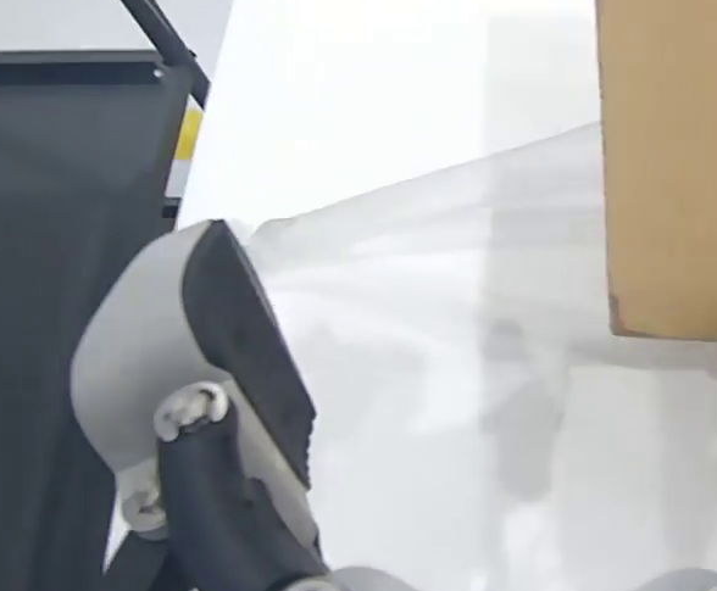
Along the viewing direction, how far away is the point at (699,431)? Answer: about 26.2 cm
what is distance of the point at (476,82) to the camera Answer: about 34.3 cm
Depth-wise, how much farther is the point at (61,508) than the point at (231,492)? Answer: about 43.5 cm
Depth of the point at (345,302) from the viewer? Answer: about 31.7 cm
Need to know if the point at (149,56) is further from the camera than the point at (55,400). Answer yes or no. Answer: yes
